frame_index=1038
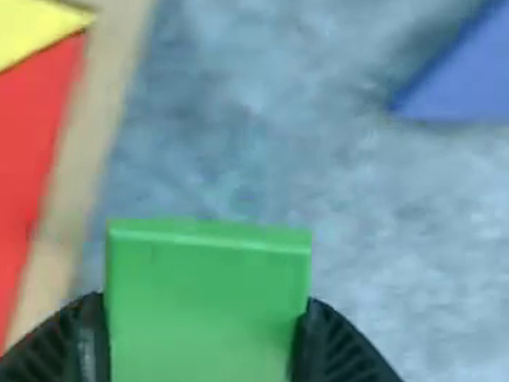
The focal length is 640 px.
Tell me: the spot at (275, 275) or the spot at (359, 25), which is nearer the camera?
the spot at (275, 275)

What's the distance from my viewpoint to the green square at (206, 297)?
I'd estimate 11.1 cm.

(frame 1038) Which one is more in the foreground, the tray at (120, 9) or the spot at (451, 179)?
That's the tray at (120, 9).

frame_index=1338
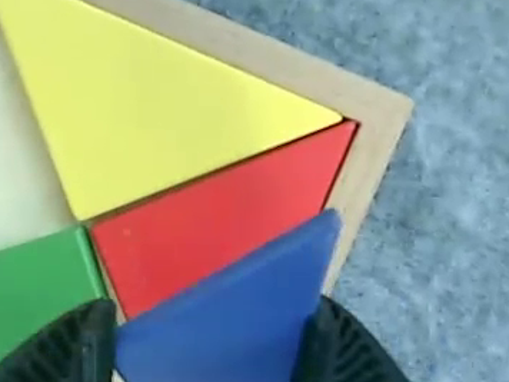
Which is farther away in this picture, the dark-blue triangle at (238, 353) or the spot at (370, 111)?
Farther: the spot at (370, 111)

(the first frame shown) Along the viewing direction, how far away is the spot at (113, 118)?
It's roughly 12.6 cm from the lens.

